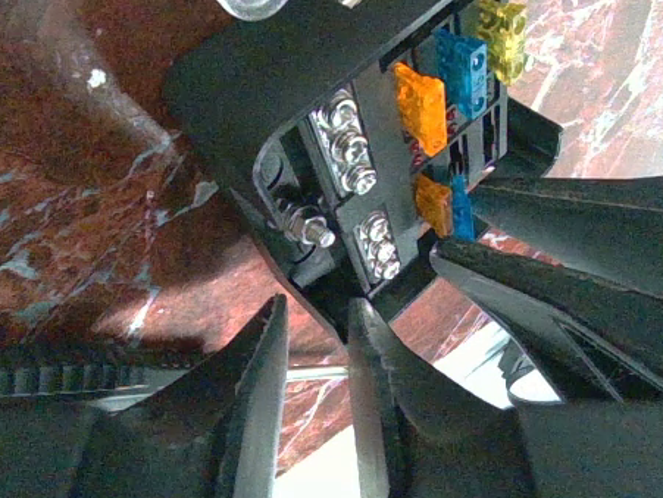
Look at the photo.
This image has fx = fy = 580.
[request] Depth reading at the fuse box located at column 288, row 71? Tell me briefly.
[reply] Estimated at 9.6 centimeters.
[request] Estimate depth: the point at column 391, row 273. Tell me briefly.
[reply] Looks like 15.8 centimeters.
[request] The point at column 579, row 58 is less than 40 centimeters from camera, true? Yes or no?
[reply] yes
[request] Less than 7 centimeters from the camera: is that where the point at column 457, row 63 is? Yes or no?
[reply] no
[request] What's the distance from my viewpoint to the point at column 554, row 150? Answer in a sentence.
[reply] It's about 16.7 centimeters away.
